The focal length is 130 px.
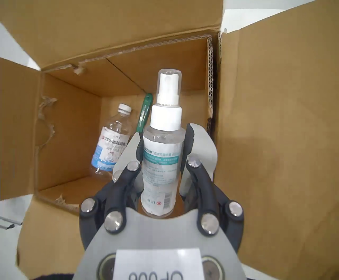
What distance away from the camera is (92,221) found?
0.200ft

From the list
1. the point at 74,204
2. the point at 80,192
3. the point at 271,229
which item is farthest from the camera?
the point at 80,192

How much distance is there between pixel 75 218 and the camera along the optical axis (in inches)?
6.73

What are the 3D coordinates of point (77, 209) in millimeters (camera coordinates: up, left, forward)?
(-114, 132, 183)

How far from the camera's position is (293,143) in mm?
93

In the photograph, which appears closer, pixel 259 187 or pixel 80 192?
pixel 259 187

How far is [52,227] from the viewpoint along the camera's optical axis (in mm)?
173

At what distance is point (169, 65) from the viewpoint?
0.20 metres

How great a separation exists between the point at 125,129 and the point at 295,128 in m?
0.28

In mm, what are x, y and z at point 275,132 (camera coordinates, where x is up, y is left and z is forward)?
(1, -91, 101)

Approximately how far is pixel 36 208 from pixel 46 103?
185mm

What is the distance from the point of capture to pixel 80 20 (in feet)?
0.46

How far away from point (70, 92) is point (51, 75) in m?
0.05

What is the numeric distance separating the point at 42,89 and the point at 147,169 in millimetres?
255

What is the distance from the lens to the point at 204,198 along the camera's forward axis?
67mm

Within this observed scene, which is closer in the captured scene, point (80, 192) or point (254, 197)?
point (254, 197)

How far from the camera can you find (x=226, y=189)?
0.393 feet

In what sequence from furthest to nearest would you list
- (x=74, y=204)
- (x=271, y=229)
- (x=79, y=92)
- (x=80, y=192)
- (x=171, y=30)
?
(x=79, y=92) > (x=80, y=192) > (x=74, y=204) > (x=171, y=30) > (x=271, y=229)

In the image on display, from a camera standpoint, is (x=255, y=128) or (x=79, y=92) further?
(x=79, y=92)

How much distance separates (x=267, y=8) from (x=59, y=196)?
570 millimetres

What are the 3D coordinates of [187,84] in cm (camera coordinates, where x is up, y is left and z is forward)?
(10.0, -4.5, 26.2)

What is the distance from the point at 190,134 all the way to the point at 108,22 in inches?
6.14

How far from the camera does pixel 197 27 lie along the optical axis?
0.13 meters
